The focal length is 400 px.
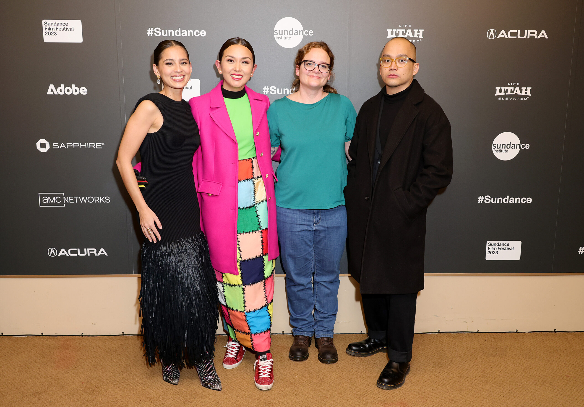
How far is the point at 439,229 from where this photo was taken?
8.84 ft

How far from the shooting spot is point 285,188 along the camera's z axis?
2.28 meters

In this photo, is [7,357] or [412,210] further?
[7,357]

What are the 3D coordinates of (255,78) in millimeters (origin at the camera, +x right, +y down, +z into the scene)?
(-234, -799, 2545)

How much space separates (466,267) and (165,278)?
198cm

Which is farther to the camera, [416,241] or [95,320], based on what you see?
[95,320]

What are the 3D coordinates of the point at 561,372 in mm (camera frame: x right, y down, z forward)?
(1567, 979, 2312)

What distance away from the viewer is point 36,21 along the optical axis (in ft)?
7.97

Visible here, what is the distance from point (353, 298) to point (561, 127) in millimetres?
1766

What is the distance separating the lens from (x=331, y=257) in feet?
7.80

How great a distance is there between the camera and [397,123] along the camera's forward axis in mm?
2057

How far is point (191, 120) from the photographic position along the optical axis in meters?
2.01

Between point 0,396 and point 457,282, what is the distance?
2.80 m

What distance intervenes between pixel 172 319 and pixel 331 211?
3.43 ft

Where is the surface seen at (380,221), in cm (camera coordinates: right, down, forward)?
(47, 9, 211)

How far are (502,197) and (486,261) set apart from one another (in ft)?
1.48

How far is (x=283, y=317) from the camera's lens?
9.14ft

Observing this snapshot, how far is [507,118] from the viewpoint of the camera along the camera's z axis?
102 inches

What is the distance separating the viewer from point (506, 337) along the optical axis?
107 inches

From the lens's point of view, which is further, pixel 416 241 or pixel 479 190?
pixel 479 190

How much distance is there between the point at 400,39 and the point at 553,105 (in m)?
1.25
